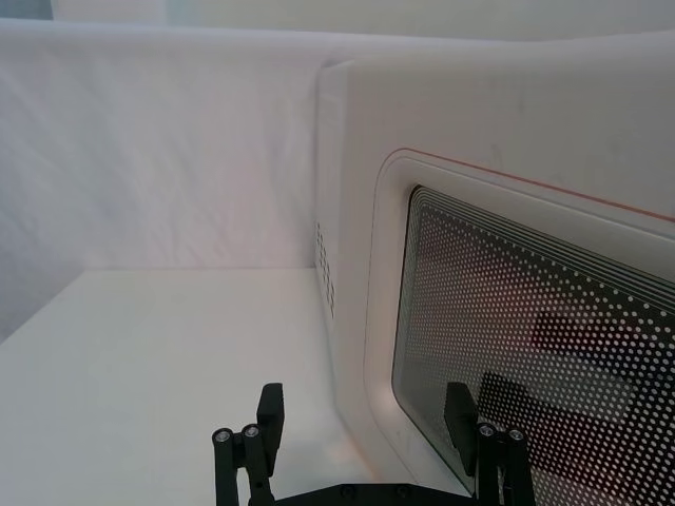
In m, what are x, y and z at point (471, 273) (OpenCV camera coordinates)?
(0.053, 0.008, 0.170)

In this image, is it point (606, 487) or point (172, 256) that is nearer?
point (606, 487)

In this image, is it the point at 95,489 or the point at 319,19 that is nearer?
the point at 95,489

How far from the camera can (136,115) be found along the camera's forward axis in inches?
18.99

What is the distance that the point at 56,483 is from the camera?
27.4 centimetres

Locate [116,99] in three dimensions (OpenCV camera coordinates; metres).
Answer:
(-0.256, -0.175, 0.473)

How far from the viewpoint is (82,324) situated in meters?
0.436

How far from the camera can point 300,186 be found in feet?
1.784

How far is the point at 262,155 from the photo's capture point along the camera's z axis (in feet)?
1.709

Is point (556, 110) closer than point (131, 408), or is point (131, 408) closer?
point (556, 110)

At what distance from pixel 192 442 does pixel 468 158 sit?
11.23 inches

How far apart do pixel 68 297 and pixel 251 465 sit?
1.447 ft

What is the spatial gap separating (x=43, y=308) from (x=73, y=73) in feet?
0.861

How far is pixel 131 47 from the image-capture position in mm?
453

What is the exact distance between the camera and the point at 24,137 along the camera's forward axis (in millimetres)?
477

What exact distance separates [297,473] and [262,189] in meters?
0.349

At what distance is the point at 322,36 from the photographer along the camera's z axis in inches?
18.80

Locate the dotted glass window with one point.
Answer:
(548, 348)
